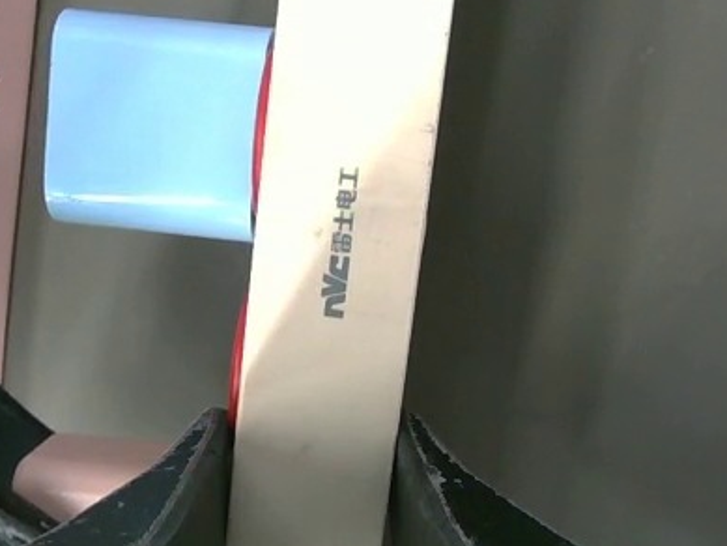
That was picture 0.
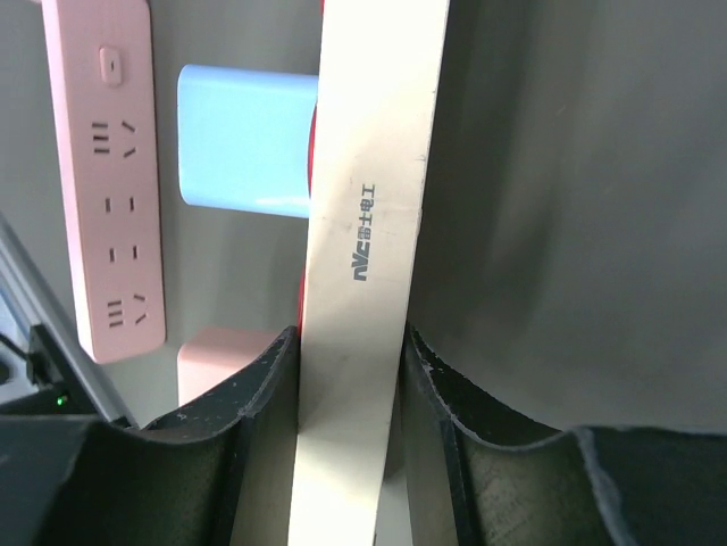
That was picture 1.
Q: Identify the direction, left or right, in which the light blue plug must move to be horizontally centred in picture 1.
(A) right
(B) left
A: A
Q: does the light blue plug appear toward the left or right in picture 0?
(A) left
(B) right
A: A
